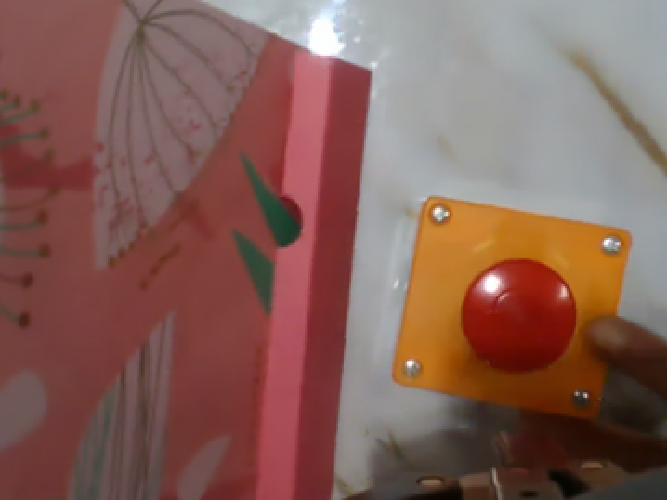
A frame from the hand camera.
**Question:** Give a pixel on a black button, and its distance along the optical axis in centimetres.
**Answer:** not in frame

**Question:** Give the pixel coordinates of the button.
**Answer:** (521,311)

